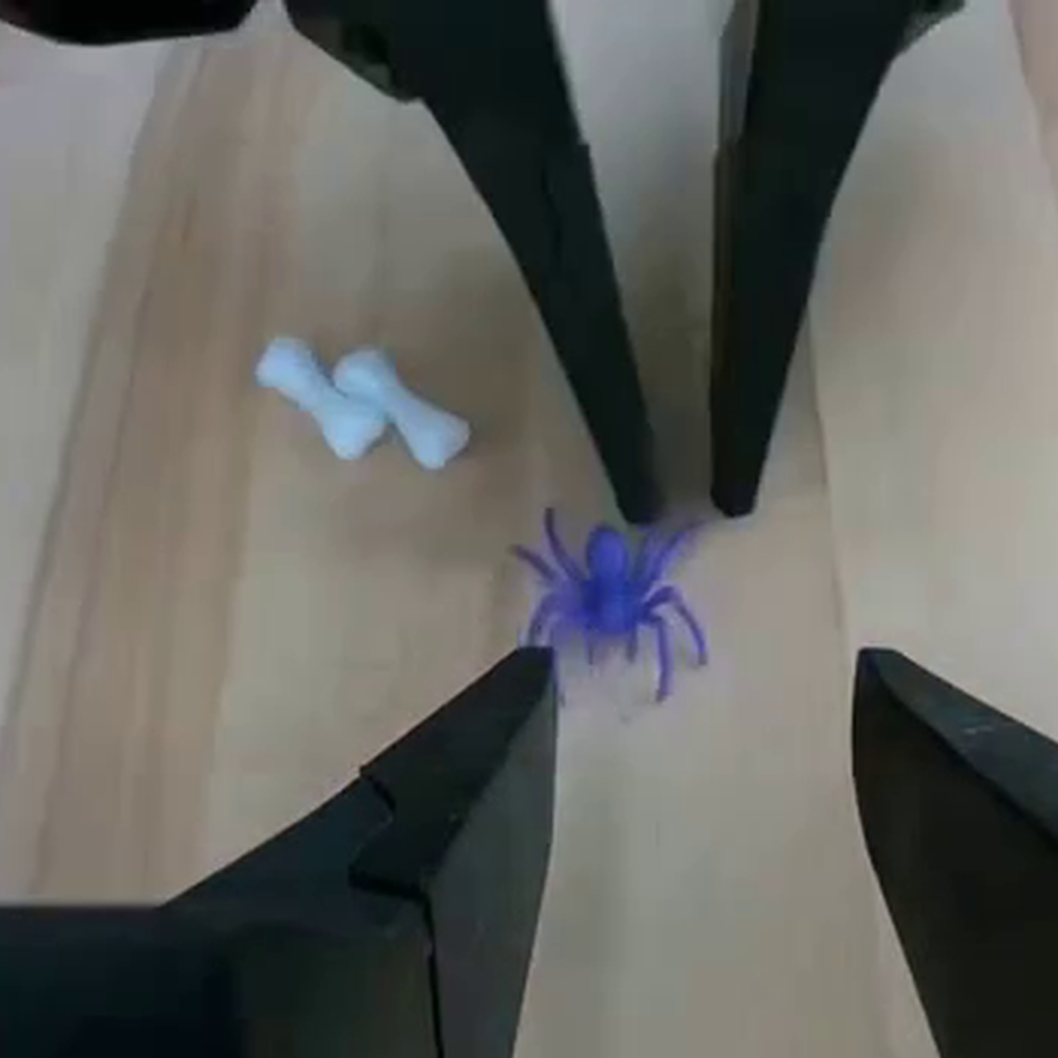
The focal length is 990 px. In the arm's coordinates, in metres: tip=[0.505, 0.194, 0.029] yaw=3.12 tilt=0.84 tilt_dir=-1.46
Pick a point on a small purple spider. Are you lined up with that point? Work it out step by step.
Small purple spider: pixel (609, 600)
Spot straight below the gripper: (735, 767)
Offset right in the picture ≈ -0.018 m
Offset up in the picture ≈ 0.024 m
Picture right, in the arm's axes = (cos(yaw), sin(yaw)) = (cos(3.12), sin(3.12)) = (-1.000, 0.022)
Picture up, in the arm's axes = (-sin(yaw), cos(yaw)) = (-0.022, -1.000)
Move = offset right × picture right + offset up × picture up = -0.018 × (-1.000, 0.022) + 0.024 × (-0.022, -1.000) = (0.017, -0.024) m
Target = tip + move = (0.505, 0.194) + (0.017, -0.024) = (0.522, 0.170) m
Distance to move = √(0.017² + (-0.024)²) = 0.029 m
Lined up (within 0.02 m)? 0.029 ≥ 0.02, so no
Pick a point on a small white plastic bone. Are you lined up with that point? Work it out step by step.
Small white plastic bone: pixel (433, 433)
Spot straight below the gripper: (735, 767)
Offset right in the picture ≈ -0.044 m
Offset up in the picture ≈ 0.051 m
Picture right, in the arm's axes = (cos(yaw), sin(yaw)) = (cos(3.12), sin(3.12)) = (-1.000, 0.022)
Picture up, in the arm's axes = (-sin(yaw), cos(yaw)) = (-0.022, -1.000)
Move = offset right × picture right + offset up × picture up = -0.044 × (-1.000, 0.022) + 0.051 × (-0.022, -1.000) = (0.043, -0.052) m
Target = tip + move = (0.505, 0.194) + (0.043, -0.052) = (0.548, 0.142) m
Distance to move = √(0.043² + (-0.052)²) = 0.067 m
Lined up (within 0.02 m)? 0.067 ≥ 0.02, so no
